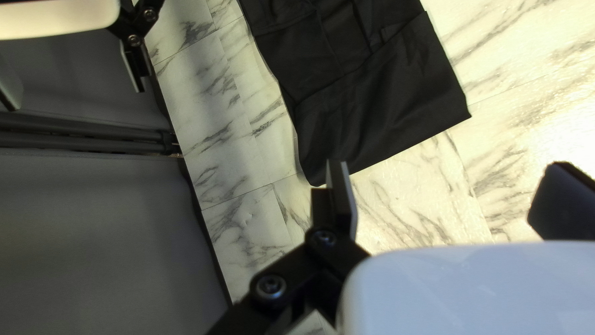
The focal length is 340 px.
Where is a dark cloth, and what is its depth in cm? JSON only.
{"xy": [352, 51], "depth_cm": 55.7}
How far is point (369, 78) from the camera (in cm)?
53.9
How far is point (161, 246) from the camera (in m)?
0.553
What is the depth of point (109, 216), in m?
0.484
